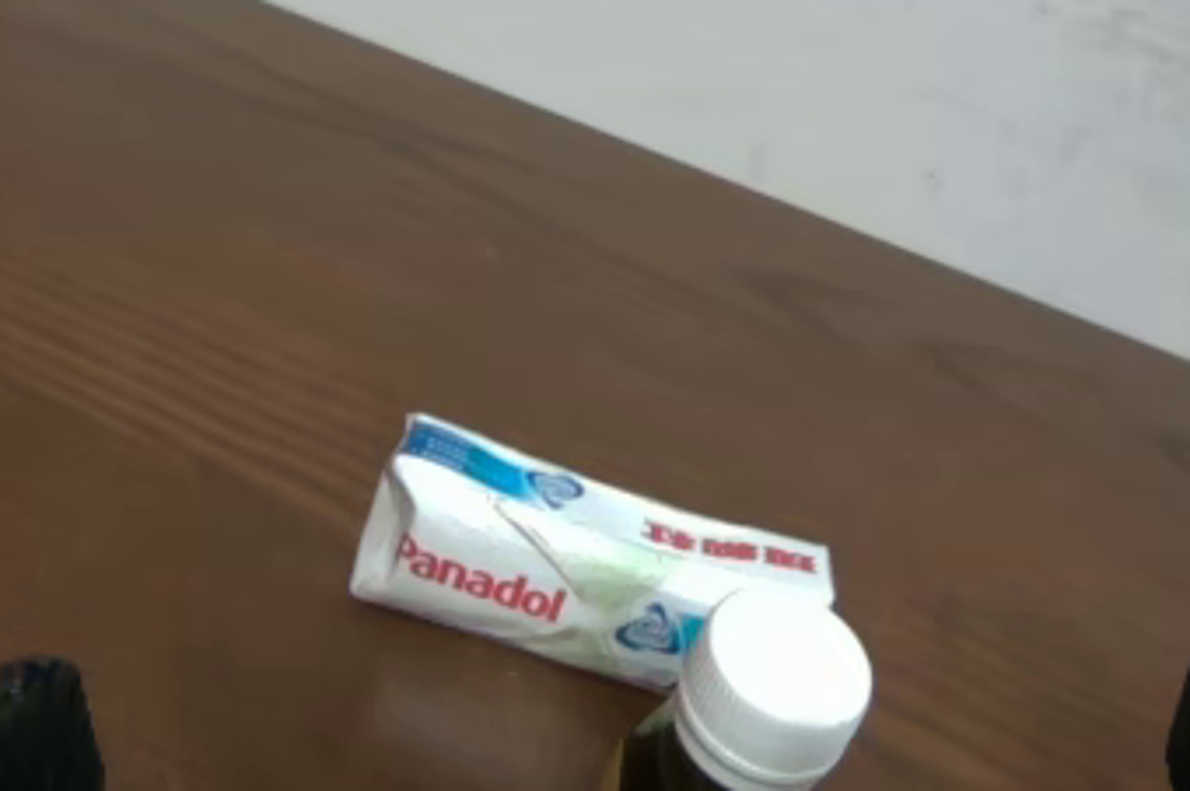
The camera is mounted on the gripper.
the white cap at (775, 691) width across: 1.1 in
